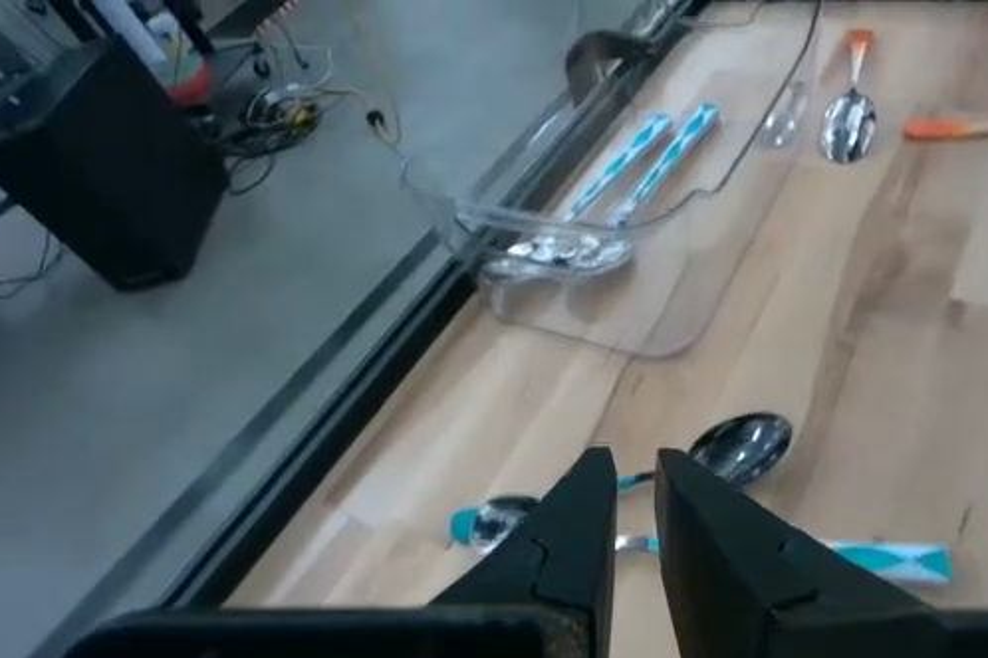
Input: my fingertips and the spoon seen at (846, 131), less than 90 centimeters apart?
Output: Yep
